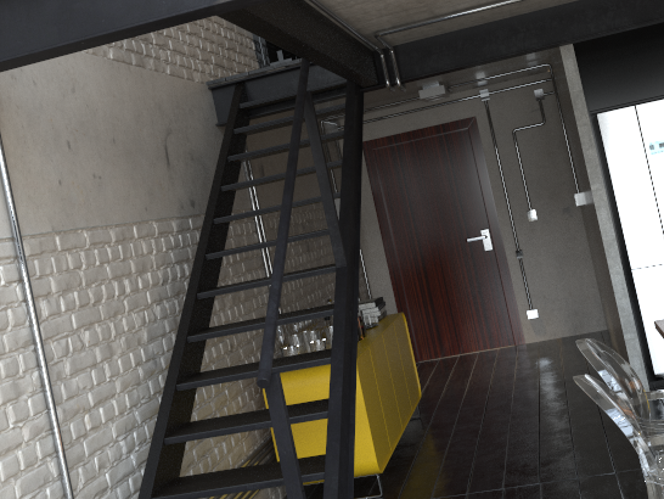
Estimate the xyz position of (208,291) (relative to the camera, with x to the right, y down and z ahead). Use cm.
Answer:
(-56, 19, 489)

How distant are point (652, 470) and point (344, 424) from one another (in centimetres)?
134

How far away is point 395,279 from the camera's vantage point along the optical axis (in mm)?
10595

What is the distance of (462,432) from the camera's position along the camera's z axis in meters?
7.20

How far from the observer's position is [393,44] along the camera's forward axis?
6.29 m

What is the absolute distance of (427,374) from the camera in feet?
32.2

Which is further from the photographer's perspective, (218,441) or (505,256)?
(505,256)

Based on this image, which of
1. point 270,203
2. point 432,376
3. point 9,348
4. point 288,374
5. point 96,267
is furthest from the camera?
point 432,376

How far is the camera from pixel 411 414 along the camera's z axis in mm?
7425

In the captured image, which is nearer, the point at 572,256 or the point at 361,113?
the point at 361,113

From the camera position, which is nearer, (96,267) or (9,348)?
(9,348)

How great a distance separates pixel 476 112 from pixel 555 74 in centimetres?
136

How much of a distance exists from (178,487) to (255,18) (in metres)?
1.76

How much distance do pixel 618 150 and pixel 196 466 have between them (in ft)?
12.3

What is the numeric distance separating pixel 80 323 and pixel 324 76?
110 inches

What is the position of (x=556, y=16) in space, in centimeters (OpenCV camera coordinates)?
(128, -133, 617)

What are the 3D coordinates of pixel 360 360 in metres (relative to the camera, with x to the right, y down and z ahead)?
(0.16, 0.62, 6.10)

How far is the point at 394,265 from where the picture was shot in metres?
10.6

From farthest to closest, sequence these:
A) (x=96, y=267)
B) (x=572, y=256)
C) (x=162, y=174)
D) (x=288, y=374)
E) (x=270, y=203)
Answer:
(x=572, y=256), (x=270, y=203), (x=288, y=374), (x=162, y=174), (x=96, y=267)

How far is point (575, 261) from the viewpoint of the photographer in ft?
33.7

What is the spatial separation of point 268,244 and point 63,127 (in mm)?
1176

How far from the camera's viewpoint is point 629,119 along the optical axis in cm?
724

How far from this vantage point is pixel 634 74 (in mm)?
7227
